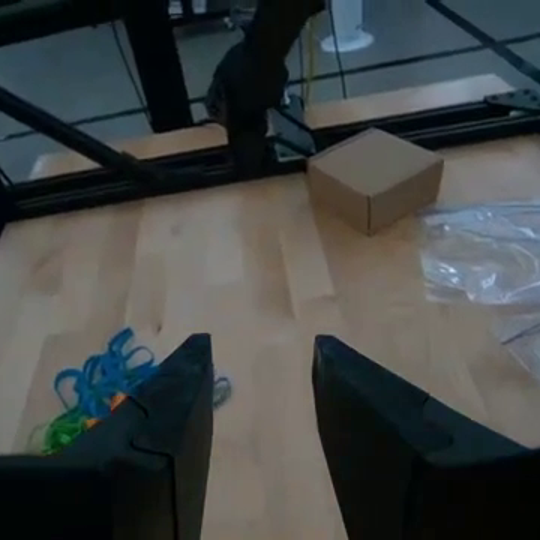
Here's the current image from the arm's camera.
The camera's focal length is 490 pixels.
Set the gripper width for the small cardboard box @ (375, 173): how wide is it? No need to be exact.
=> about 13 cm
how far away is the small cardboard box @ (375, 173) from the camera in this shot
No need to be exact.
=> about 52 cm
